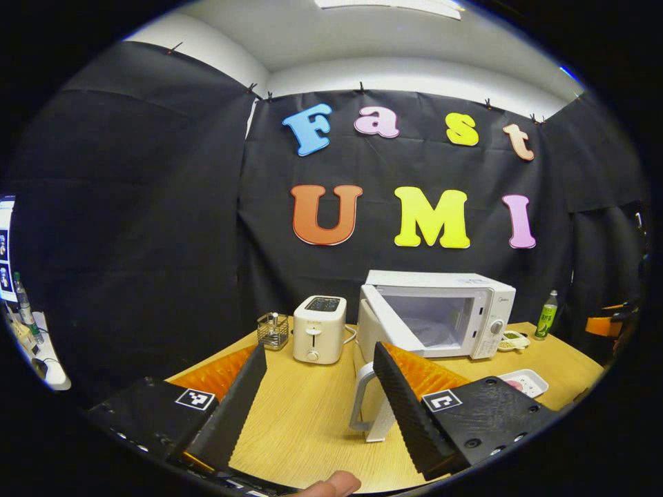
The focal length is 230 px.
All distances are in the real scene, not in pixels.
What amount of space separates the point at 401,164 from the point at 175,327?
1158 mm

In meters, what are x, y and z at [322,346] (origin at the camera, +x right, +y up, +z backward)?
(-0.019, -0.257, -0.466)

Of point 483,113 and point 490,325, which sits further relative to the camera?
point 483,113

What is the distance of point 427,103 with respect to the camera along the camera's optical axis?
32.30 inches

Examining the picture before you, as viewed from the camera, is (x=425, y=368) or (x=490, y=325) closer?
(x=425, y=368)

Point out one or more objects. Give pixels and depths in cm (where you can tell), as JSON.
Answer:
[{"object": "white toaster", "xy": [318, 329], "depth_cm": 46.4}, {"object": "plate", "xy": [523, 382]}, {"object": "small wire holder", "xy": [273, 330]}, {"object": "microwave", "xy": [441, 310]}]

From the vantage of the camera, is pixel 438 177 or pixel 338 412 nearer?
pixel 338 412

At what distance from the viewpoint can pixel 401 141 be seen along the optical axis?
852 mm

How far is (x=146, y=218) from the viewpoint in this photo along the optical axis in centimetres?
52.0

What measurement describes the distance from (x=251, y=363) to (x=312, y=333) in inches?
14.77

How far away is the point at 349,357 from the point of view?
20.31 inches

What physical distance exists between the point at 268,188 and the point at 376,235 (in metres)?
0.506

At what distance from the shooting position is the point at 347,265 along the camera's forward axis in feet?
2.863

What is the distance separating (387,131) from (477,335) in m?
0.980

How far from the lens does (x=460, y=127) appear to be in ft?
2.628

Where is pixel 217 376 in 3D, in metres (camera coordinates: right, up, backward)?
(-0.059, -0.076, -0.086)

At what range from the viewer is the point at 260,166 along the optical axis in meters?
0.890

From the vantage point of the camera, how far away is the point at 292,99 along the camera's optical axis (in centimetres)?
93.1
